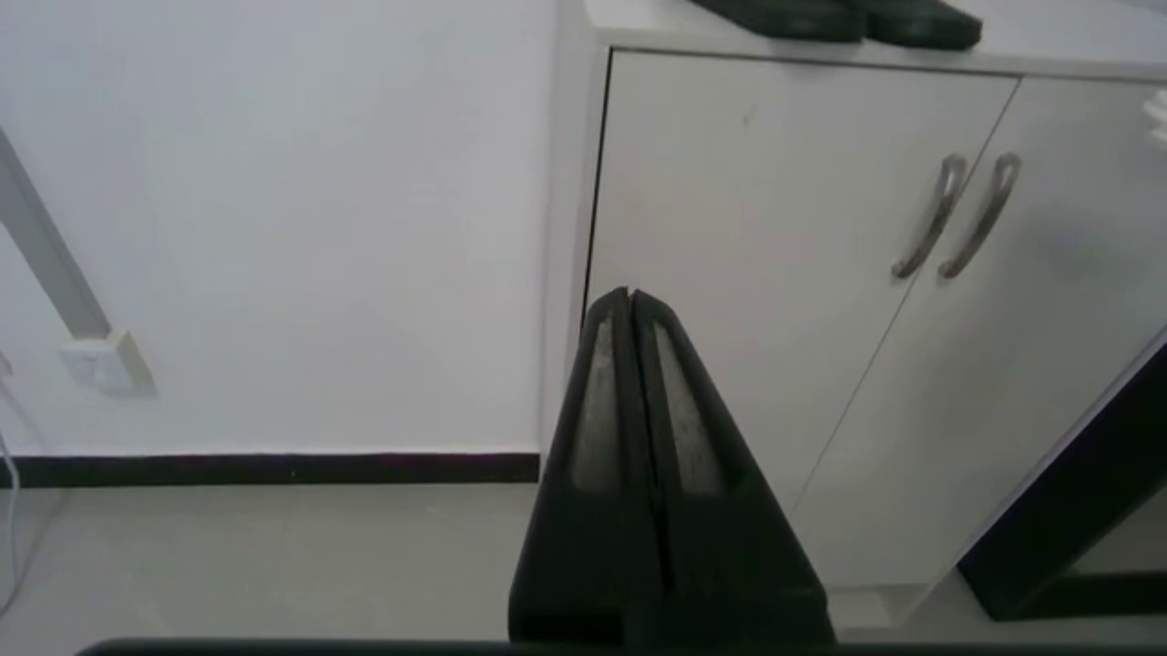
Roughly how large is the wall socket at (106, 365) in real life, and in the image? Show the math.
Real span: about 6.9 cm
Edge pixels: (70, 373), (141, 358)
Span in the image = sqrt((141 - 70)^2 + (373 - 358)^2) = 73 px
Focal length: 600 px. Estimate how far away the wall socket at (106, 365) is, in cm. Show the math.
Distance = focal length * real span / span in the image = 600 * 6.9 / 73 = 56.7 cm
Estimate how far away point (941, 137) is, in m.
0.291
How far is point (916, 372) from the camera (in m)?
0.404
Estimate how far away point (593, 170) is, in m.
0.272
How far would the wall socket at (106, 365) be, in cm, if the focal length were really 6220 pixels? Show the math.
Distance = focal length * real span / span in the image = 6220 * 6.9 / 73 = 587.9 cm
